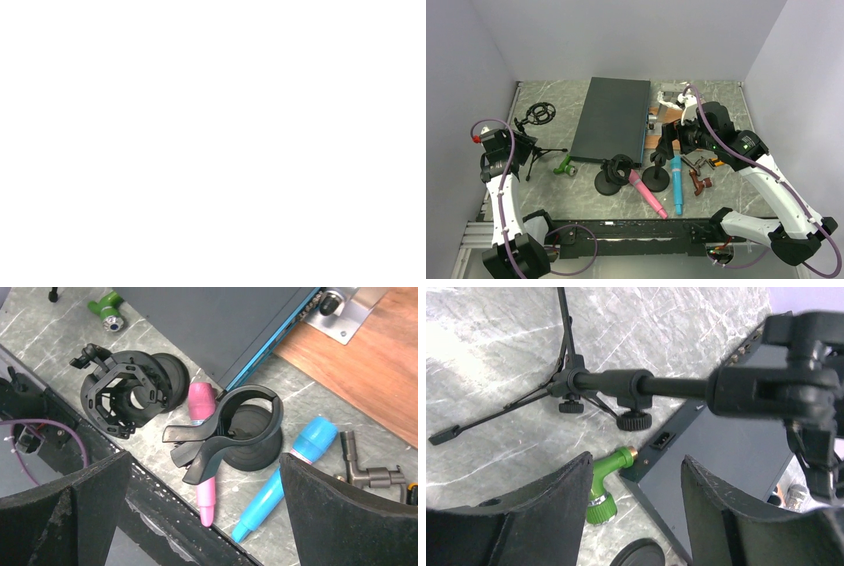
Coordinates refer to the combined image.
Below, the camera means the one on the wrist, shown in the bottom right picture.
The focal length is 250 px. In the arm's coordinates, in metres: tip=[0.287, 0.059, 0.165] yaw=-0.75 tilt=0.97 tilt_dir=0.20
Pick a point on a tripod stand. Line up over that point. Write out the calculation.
Tripod stand: pixel (610, 382)
Where the gripper would land: (545, 426)
Offset right in the picture ≈ -0.004 m
Offset up in the picture ≈ 0.044 m
Picture right, in the arm's axes = (cos(yaw), sin(yaw)) = (cos(-0.75), sin(-0.75)) = (0.732, -0.682)
Picture up, in the arm's axes = (-sin(yaw), cos(yaw)) = (0.682, 0.732)
Move = offset right · picture right + offset up · picture up = -0.004 · (0.732, -0.682) + 0.044 · (0.682, 0.732) = (0.027, 0.035) m
Goal = tip + move = (0.287, 0.059) + (0.027, 0.035) = (0.314, 0.094) m
Distance to move = √(0.027² + 0.035²) = 0.044 m
Lined up before the move (within 0.02 m)? 0.044 ≥ 0.02, so no
